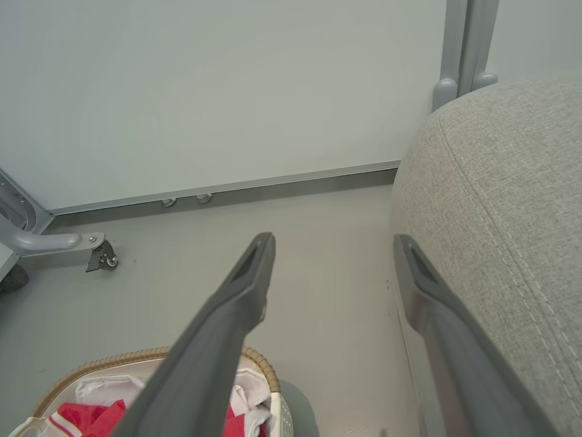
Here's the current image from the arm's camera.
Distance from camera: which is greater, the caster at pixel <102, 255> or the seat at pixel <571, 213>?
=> The caster.
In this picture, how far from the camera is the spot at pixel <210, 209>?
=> 83.4 centimetres.
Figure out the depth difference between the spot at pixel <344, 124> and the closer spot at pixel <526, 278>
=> 46.8 centimetres.
